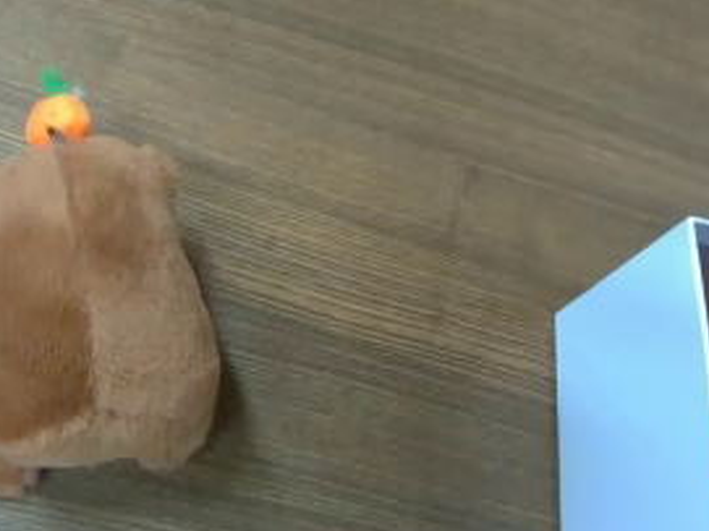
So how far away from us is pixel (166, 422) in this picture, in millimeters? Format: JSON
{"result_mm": 236}

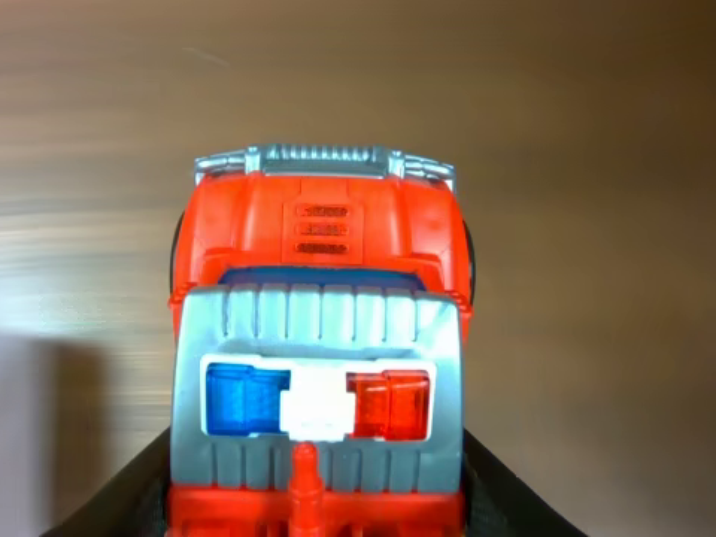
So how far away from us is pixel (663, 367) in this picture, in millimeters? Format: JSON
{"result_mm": 335}

